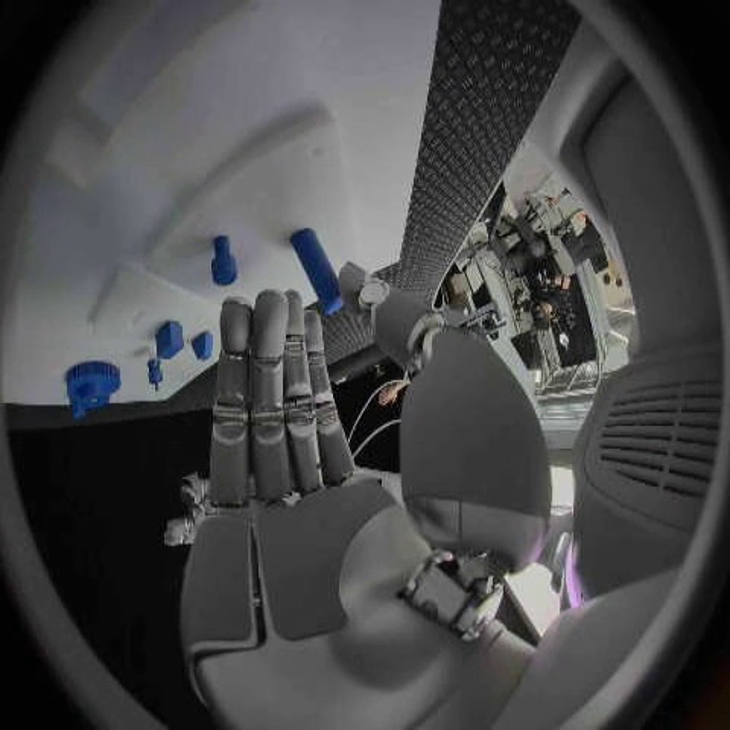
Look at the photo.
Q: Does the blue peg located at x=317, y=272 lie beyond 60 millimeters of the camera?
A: yes
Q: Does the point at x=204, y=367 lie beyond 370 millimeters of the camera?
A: no
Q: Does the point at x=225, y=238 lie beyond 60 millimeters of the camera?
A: yes
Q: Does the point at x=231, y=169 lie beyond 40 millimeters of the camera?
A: yes
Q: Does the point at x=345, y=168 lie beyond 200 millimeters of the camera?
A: no
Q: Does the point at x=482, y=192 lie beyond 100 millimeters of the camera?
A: yes
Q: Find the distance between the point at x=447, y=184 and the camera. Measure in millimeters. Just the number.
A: 134
